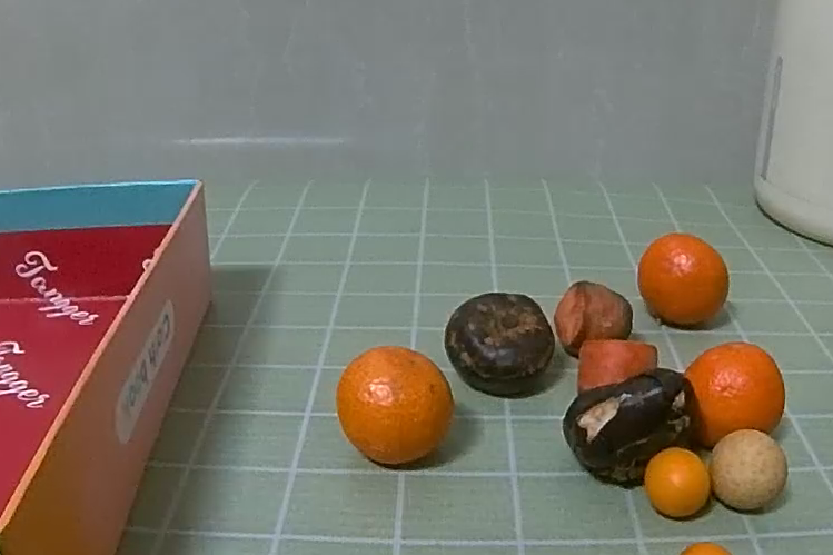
Prompt: Can the hand, opened 2 centimeters, get around the dark round fruit @ (499, 342)?
Response: no

Prompt: Confirm or deny: the tangerine is wider than 2 centimeters.
Response: yes

Prompt: Give me the direct distance from the dark round fruit @ (499, 342) to the cracked dark fruit @ (627, 428). Measure in centimetres. A rough figure will do.
Response: About 7 centimeters apart.

Prompt: how far away is the tangerine @ (394, 406) from the beige ball-like fruit @ (746, 469)
Measure in centimetres. A rough figure will do.
Response: About 11 centimeters apart.

